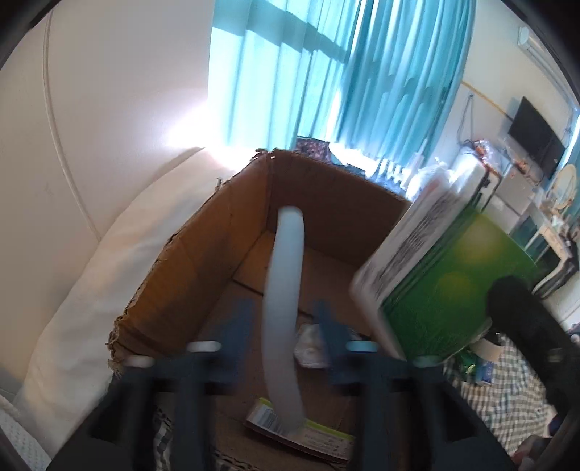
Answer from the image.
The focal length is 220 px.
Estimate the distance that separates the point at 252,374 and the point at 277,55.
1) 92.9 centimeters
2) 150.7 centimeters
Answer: 1) 92.9 centimeters
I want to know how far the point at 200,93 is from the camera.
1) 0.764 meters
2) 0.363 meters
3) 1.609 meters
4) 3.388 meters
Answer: 2) 0.363 meters
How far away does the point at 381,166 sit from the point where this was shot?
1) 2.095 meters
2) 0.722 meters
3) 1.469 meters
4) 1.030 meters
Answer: 3) 1.469 meters
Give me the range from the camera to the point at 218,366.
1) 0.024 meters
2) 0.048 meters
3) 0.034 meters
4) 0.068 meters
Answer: 4) 0.068 meters
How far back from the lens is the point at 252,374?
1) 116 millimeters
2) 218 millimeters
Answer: 2) 218 millimeters
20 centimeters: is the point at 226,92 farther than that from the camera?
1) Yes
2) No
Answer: 1) Yes
